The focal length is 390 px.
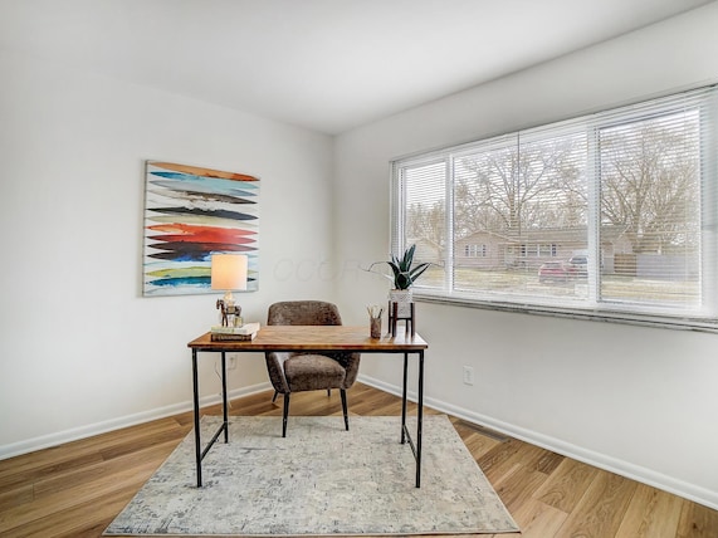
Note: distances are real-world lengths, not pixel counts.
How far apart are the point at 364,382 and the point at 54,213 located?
2.84 meters

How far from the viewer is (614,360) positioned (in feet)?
7.51

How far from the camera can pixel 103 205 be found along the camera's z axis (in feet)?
8.93

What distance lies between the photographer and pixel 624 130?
2280mm

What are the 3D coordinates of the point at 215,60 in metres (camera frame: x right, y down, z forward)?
(-0.95, -1.37, 2.54)

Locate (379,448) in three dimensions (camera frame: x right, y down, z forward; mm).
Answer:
(128, 1154, 2499)

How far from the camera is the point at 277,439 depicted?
2596 millimetres

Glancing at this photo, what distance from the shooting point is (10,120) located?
2.36 m

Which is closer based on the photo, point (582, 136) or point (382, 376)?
point (582, 136)

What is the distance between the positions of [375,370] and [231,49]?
2864 mm

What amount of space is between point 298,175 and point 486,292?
2.11 m

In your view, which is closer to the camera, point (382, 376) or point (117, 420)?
point (117, 420)

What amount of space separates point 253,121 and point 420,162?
155 centimetres

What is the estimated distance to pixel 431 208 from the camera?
10.9ft

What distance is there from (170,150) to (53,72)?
32.0 inches

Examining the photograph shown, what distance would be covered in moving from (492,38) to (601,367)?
6.72 ft

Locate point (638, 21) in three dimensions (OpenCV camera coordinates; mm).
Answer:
(1503, -1332, 2116)

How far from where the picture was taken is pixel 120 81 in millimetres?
2775

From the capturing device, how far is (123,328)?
2836mm

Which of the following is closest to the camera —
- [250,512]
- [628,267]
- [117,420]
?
[250,512]

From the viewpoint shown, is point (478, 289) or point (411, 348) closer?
point (411, 348)

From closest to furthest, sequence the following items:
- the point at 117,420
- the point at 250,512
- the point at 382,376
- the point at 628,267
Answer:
1. the point at 250,512
2. the point at 628,267
3. the point at 117,420
4. the point at 382,376

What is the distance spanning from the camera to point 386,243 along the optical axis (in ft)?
11.8
